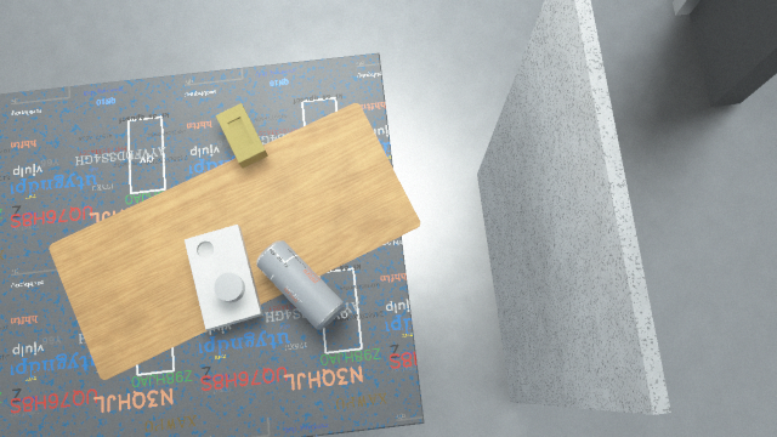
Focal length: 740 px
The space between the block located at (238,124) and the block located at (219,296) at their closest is 0.09 m.
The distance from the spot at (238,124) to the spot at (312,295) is 0.29 m.
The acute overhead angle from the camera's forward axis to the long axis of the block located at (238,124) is 26 deg.
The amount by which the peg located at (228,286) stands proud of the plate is 0.02 m.
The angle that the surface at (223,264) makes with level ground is 0 deg.
